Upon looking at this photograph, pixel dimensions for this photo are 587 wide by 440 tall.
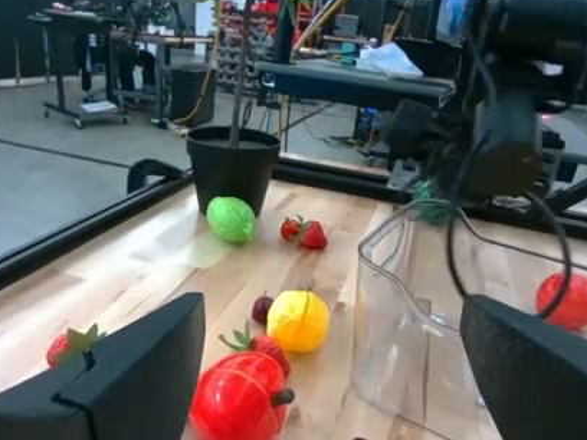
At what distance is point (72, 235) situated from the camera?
0.480 meters

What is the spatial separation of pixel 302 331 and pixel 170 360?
0.282 m

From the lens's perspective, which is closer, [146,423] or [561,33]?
[146,423]

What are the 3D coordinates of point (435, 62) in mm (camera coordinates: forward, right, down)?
(1131, 341, -380)

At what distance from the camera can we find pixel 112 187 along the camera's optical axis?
2.774 meters

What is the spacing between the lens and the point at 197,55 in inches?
175.14

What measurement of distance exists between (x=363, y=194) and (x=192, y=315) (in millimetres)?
649

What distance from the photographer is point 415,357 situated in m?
0.340

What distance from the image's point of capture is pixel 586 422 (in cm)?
6.8

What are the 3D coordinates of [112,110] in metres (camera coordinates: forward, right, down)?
(4.097, -1.586, -0.964)

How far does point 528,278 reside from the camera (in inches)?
21.61

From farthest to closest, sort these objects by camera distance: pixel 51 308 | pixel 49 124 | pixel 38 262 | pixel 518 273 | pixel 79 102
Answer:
pixel 79 102 → pixel 49 124 → pixel 518 273 → pixel 38 262 → pixel 51 308

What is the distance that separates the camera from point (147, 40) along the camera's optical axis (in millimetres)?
4023

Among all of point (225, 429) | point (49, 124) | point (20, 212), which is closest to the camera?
point (225, 429)

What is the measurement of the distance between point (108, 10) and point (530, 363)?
4.803 metres

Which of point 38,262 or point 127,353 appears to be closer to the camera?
point 127,353

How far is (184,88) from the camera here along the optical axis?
415.4cm

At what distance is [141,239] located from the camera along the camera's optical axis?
52.0 cm

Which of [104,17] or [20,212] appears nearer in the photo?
[20,212]

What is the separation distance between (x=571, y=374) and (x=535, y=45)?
0.333m

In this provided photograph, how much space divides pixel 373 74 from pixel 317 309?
85.7 cm

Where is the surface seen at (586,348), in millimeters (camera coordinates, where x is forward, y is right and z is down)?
(76, 49, 21)

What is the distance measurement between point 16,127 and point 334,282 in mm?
3957
